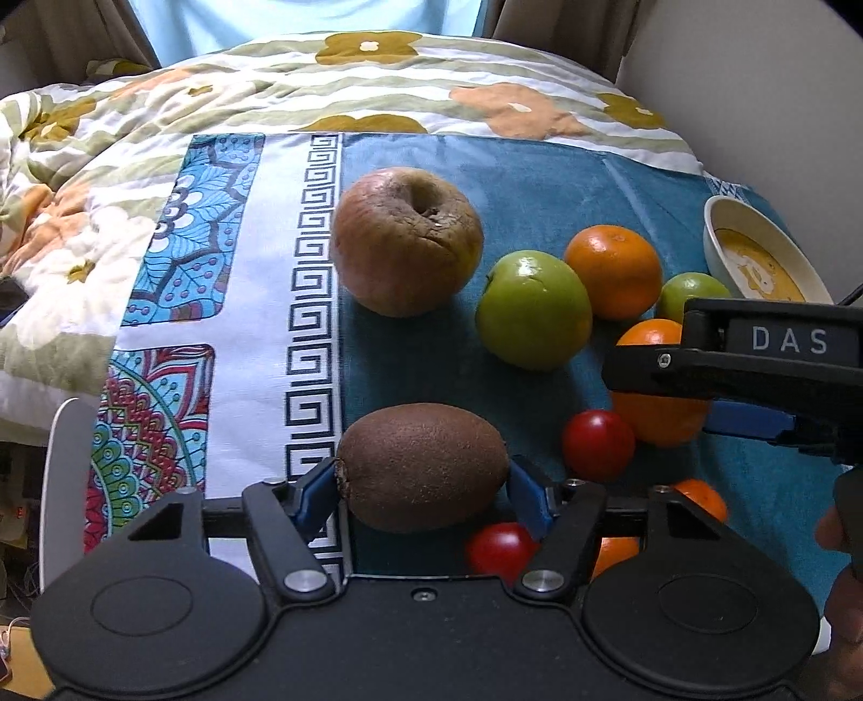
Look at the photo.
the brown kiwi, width ~59 mm
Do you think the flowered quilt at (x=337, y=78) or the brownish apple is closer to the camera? the brownish apple
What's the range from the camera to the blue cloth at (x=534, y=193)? ~270 mm
